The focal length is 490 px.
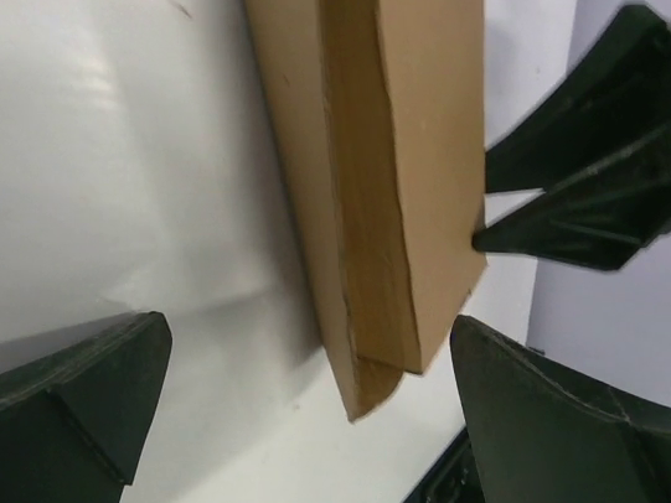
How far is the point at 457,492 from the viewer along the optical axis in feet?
1.540

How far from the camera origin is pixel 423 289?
199 millimetres

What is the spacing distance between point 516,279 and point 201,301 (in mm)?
477

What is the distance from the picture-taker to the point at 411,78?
0.159 metres

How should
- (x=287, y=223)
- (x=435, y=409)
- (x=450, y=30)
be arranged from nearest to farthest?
(x=450, y=30), (x=287, y=223), (x=435, y=409)

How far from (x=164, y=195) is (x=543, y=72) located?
489mm

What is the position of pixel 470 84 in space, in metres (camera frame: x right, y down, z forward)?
(0.056, -0.070, 0.206)

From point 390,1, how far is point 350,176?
0.179 ft

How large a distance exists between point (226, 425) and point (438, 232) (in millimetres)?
116

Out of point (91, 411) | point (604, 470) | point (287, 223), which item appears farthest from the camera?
point (287, 223)

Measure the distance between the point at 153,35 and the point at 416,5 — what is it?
80 mm

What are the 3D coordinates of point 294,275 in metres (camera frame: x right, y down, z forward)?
(-0.018, 0.011, 0.210)

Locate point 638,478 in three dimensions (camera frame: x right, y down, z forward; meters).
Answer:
(0.038, 0.029, 0.060)

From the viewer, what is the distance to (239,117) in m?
0.169

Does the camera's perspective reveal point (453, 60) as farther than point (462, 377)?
Yes

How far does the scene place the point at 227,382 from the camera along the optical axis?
0.185 m

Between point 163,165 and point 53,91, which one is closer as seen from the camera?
point 53,91

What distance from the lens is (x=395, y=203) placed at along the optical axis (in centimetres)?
17.0

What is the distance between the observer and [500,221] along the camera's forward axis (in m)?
0.241

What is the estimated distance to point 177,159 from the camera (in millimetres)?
150

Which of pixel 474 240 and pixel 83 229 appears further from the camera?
pixel 474 240

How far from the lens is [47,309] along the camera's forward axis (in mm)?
123

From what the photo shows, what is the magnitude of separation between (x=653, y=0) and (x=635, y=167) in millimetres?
526
